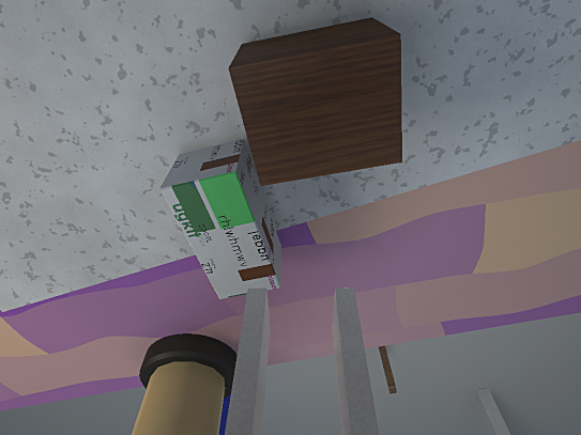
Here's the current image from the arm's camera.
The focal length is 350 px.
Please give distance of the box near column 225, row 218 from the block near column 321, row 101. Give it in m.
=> ~0.09 m
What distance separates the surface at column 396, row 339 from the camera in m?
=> ~0.33 m
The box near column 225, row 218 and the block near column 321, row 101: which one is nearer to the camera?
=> the block
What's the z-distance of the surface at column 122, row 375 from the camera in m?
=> ~0.36 m
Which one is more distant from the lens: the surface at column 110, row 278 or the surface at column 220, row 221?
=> the surface at column 110, row 278
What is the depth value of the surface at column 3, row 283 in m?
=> ~0.28 m
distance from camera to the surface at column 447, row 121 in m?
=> ~0.21 m
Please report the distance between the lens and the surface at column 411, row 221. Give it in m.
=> ~0.25 m
